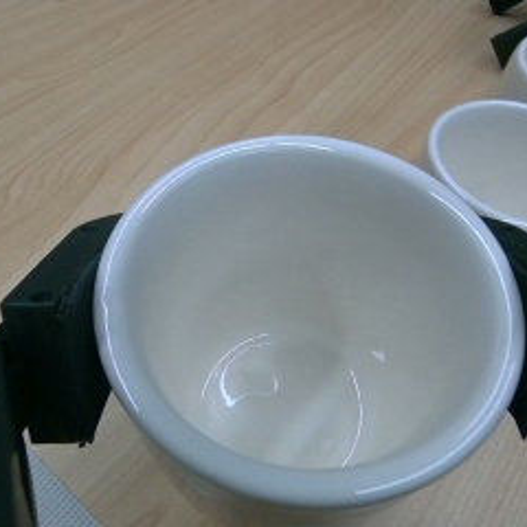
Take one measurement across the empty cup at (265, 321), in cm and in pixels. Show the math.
Actual span ≈ 7.1 cm
Edge pixels: (95, 321), (523, 321)
Span in the image = 523 - 95 = 428 px
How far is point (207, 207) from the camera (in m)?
0.098
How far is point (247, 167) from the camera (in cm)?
9.8
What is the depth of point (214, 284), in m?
0.109
